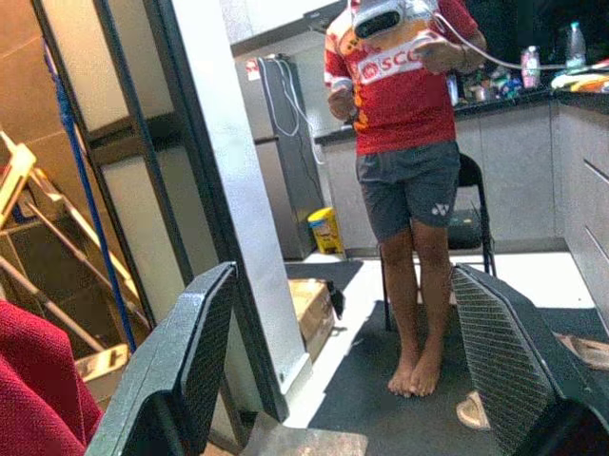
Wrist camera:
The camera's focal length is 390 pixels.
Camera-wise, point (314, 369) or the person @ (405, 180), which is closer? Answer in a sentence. Pretty sure it's the person @ (405, 180).
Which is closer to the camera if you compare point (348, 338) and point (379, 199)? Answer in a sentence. Point (379, 199) sits closer.
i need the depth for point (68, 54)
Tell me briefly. Approximately 96.2cm.
